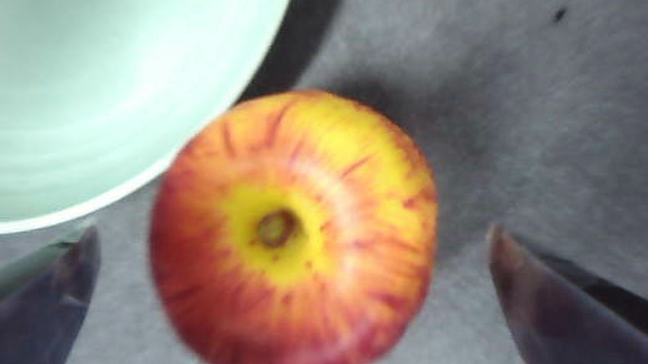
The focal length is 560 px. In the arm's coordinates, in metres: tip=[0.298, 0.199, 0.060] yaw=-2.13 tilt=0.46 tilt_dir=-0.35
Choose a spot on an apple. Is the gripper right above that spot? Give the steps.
Apple: pixel (291, 236)
Where the gripper would land: (297, 240)
Error right in the picture ≈ 0.000 m
Error up in the picture ≈ 0.002 m
Picture right, in the arm's axes = (cos(yaw), sin(yaw)) = (cos(-2.13), sin(-2.13)) = (-0.531, -0.848)
Picture up, in the arm's axes = (-sin(yaw), cos(yaw)) = (0.848, -0.531)
Move = error right · picture right + error up · picture up = 0.000 · (-0.531, -0.848) + 0.002 · (0.848, -0.531) = (0.002, -0.001) m
New position = tip + move = (0.298, 0.199) + (0.002, -0.001) = (0.300, 0.198) m
Length of the move = √(0.002² + (-0.001)²) = 0.002 m
Lined up (within 0.02 m)? 0.002 < 0.02, so yes
